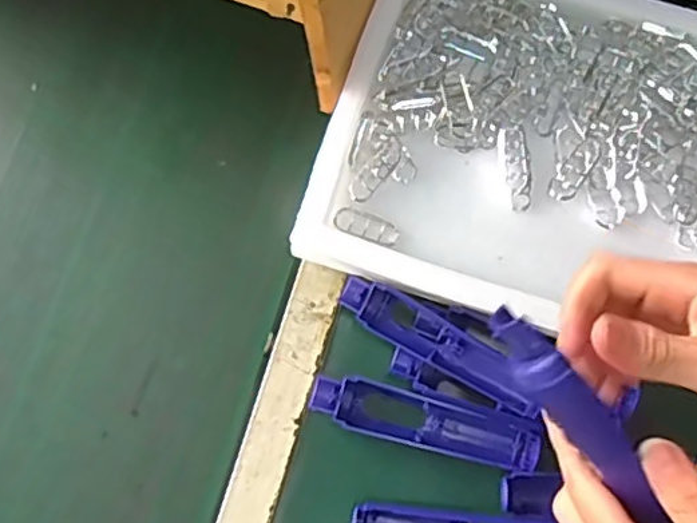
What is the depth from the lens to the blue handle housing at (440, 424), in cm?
57.8
